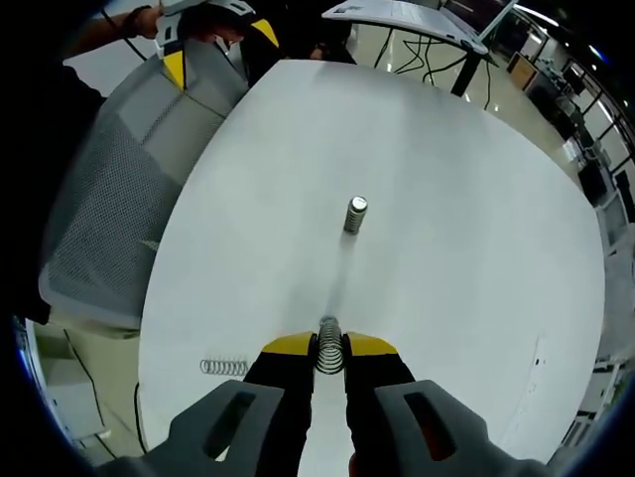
- farther one between the point at (377, 145) and the point at (171, 279): point at (377, 145)
- the point at (248, 282) range from camera (mm): 199
- depth at the point at (159, 337) (mm): 178
- camera range to the point at (490, 283) (mm): 197
- estimated depth of the point at (351, 273) (mm): 203
- distance from camera to the point at (419, 226) (mm): 217
